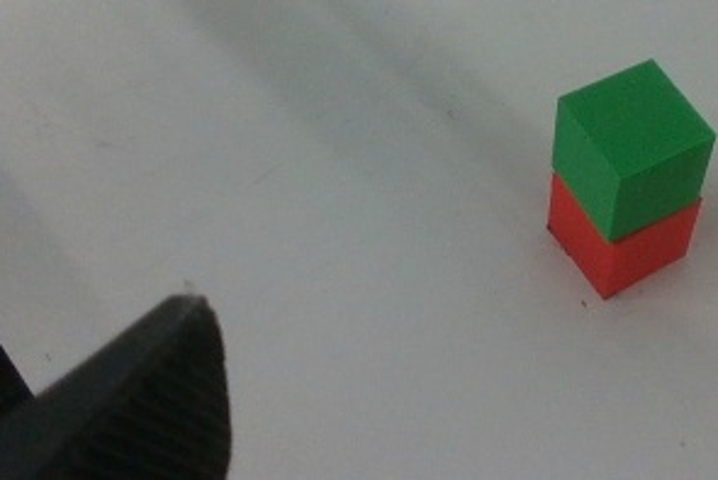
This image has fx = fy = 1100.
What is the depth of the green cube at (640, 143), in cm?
50.3
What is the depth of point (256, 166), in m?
0.571
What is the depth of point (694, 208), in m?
0.513
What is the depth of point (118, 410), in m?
0.090
